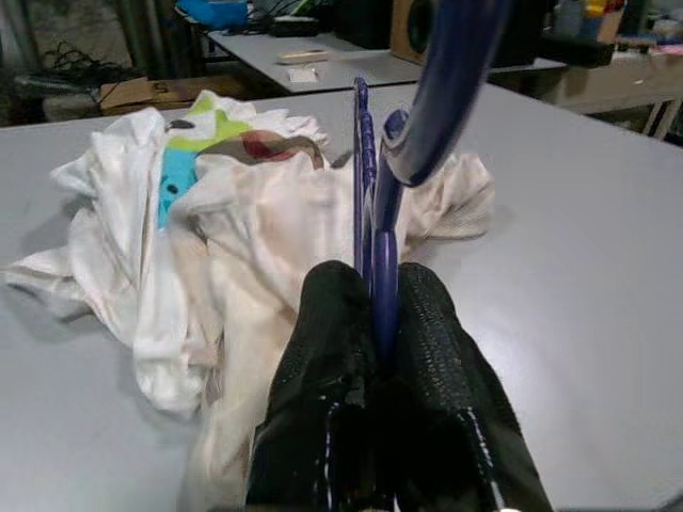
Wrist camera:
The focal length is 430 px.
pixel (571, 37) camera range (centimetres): 100.4
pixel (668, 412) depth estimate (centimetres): 24.7
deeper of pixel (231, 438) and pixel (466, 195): pixel (466, 195)
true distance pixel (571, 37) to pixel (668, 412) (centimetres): 103.1
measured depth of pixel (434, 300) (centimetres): 7.6
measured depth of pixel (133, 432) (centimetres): 22.1
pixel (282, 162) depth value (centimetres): 33.5
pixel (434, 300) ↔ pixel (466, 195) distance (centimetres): 33.6
